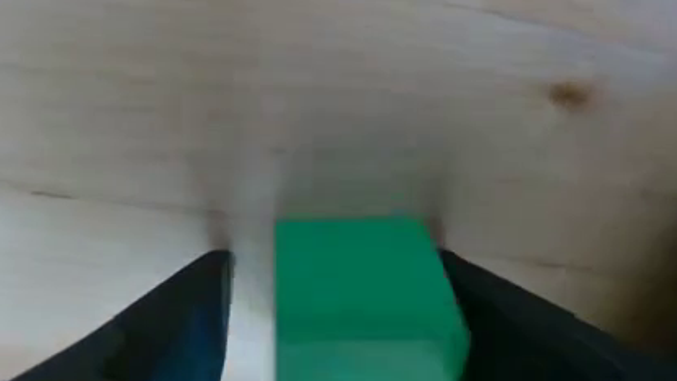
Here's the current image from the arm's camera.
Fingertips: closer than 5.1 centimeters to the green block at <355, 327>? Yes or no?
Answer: yes
